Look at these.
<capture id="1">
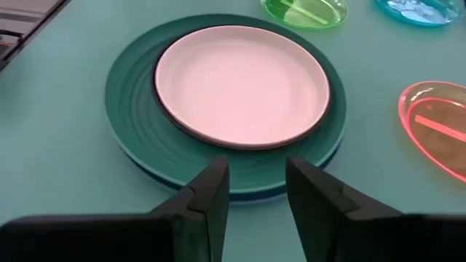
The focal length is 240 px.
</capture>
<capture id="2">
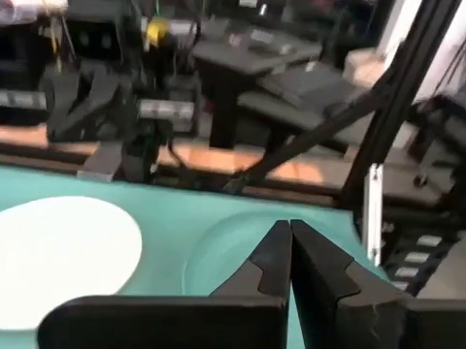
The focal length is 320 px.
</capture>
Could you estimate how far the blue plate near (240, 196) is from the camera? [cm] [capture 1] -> 18.1 cm.
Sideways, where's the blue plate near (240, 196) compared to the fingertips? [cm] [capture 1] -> Left 0.4 cm.
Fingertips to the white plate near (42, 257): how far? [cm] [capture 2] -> 35.7 cm.
